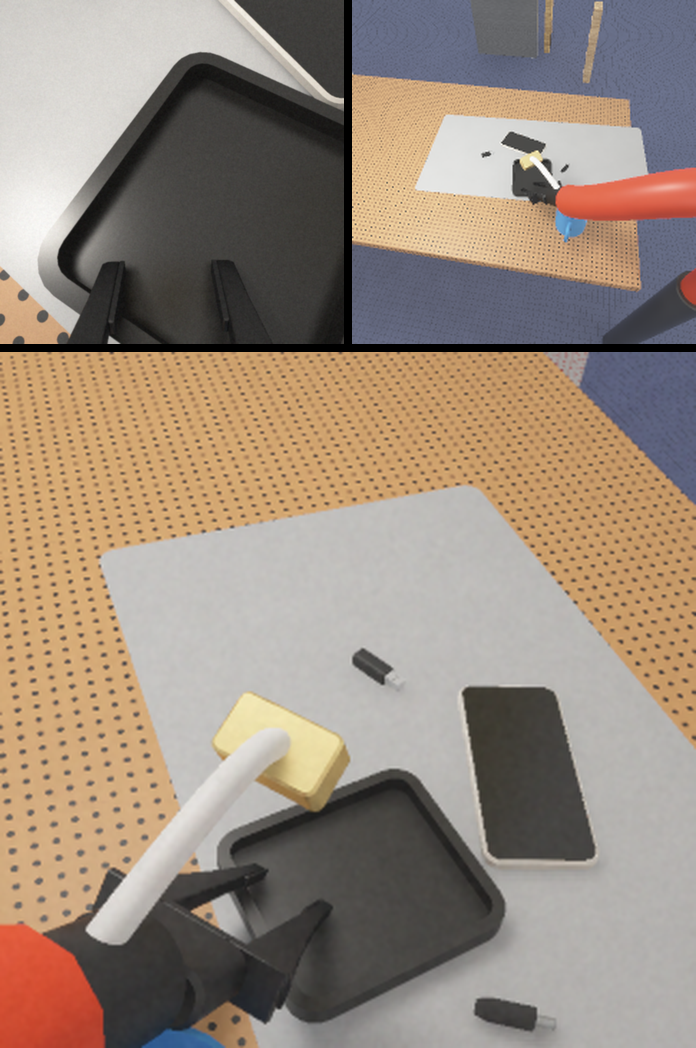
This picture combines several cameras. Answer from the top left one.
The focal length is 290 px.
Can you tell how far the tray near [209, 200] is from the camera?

The tray near [209, 200] sits about 13.1 cm away.

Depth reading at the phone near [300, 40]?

That's 16.0 cm.

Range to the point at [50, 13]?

Looks like 17.9 cm.

